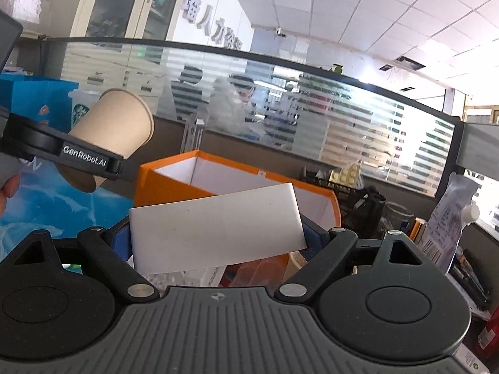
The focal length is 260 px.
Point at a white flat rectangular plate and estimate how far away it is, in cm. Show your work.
Pixel: (215, 229)
Edges: (210, 196), (222, 266)
Apparent span = sqrt((222 - 210)**2 + (266 - 196)**2) = 71 px
True span ~ 3.0 cm
Distance = focal length * true span / apparent span = 260 * 3.0 / 71 = 11.0 cm
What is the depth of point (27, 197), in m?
0.353
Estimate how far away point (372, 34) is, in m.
3.249
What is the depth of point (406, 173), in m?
0.516
